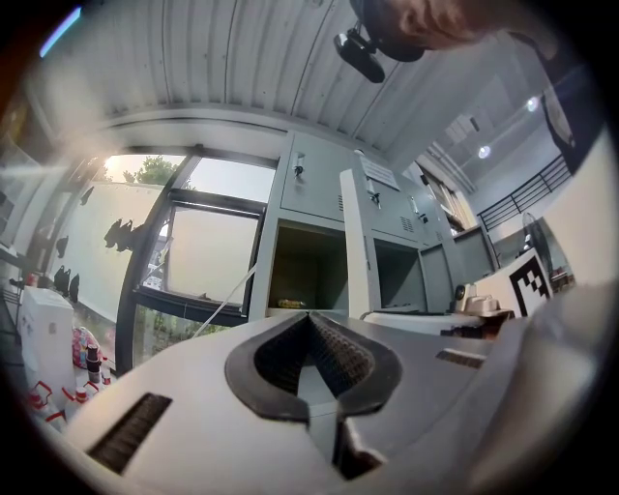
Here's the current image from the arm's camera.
Operator: which is deeper the open locker at pixel (307,280) or the spot at (277,224)
Robot: The open locker at pixel (307,280).
Operator: Tell me whether the spot at (387,153) is closer to the camera than the spot at (217,198).
Robot: No.
Operator: From this vantage point, how far off is the spot at (255,159)? In cm, please. A rough figure will do.
Robot: 139 cm.
Operator: What's the range from the camera to the spot at (194,221)? In cm, please. A rough figure will do.
Robot: 106 cm.
Operator: Distance of the spot at (253,173) from the lens? In cm, please. A rough figure will do.
Robot: 137 cm.
Operator: Distance from the spot at (253,173) to the open locker at pixel (307,280)? In cm, please. A rough figure will do.
Robot: 125 cm.
Operator: How far is the spot at (293,118) from me, looking through this camera? In cm, please. A rough figure will do.
Robot: 121 cm.
